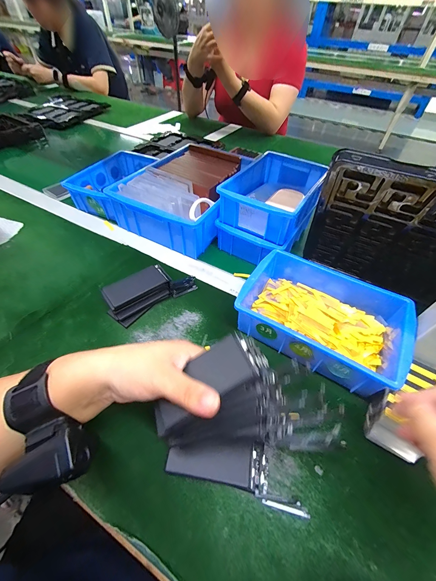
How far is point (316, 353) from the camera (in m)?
0.299
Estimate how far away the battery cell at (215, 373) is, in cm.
20.4
